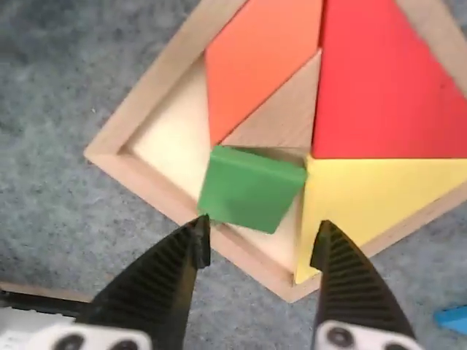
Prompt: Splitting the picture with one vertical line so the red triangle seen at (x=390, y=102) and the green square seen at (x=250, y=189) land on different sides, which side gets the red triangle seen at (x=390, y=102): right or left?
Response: Right

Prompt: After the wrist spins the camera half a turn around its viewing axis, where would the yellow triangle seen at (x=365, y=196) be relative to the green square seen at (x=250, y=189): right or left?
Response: Left

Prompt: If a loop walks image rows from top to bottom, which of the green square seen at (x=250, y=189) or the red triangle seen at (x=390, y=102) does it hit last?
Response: The green square

